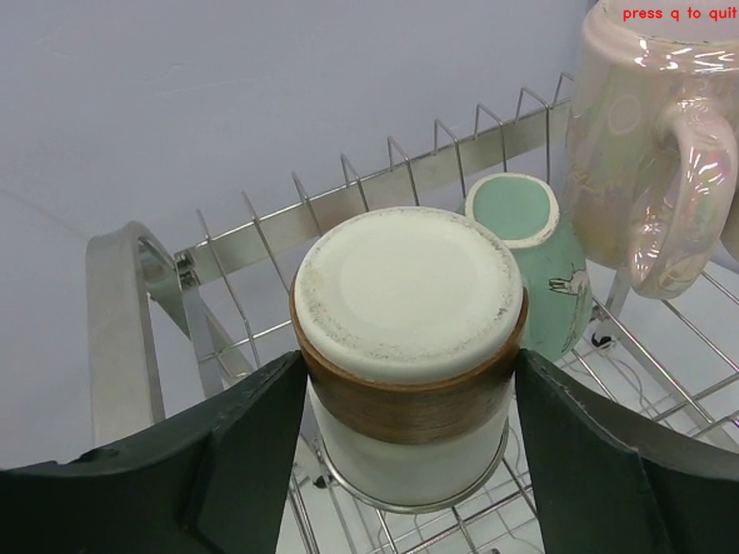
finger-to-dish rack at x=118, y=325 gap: 0.11 metres
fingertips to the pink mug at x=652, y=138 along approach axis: 0.10 metres
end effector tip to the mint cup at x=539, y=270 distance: 0.09 metres
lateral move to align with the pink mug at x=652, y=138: right: 0.10 metres
